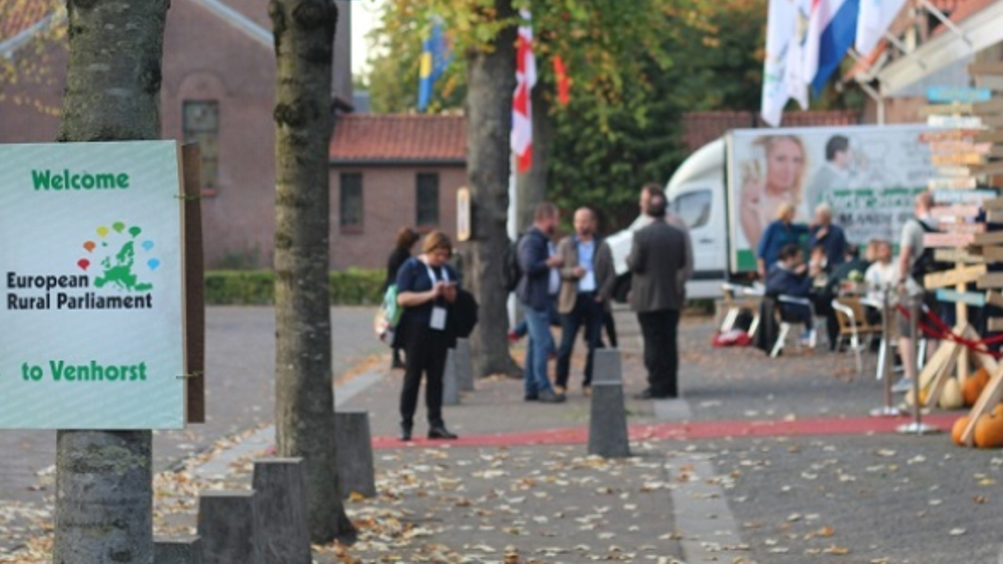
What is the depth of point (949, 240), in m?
15.92
